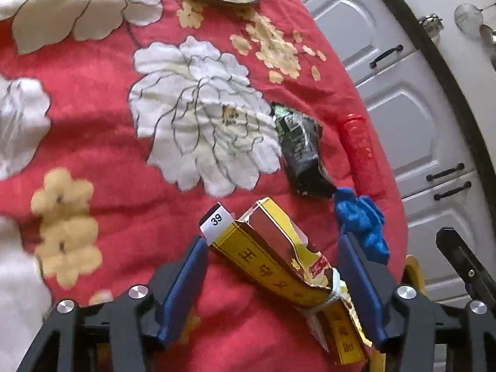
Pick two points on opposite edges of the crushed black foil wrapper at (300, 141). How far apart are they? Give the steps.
Real span: about 6.8 cm
Edges: (293, 109), (314, 197)
Span in pixels = sqrt((314 - 293)^2 + (197 - 109)^2) = 90 px
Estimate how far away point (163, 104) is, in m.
0.128
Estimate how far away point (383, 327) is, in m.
0.065
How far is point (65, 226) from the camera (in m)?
0.078
